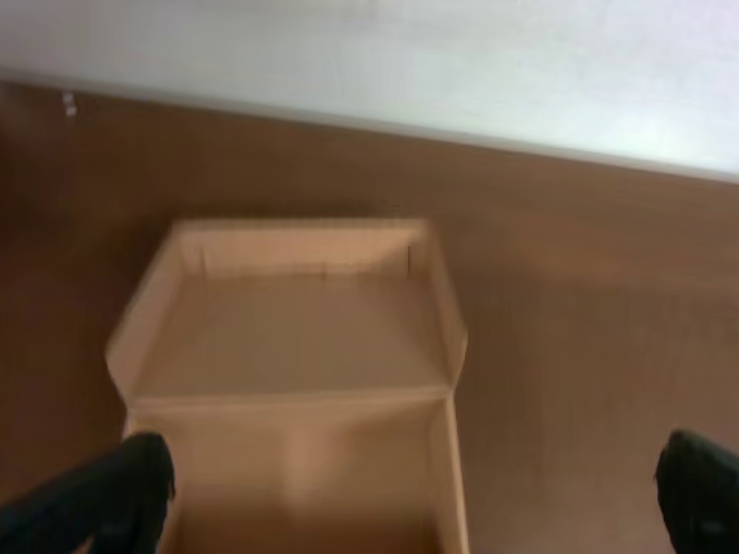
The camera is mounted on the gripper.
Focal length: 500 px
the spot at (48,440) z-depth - 39.0 cm
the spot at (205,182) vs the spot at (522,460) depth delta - 10.9 cm
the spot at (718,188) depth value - 47.3 cm
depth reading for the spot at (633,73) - 42.7 cm
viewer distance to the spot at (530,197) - 47.1 cm
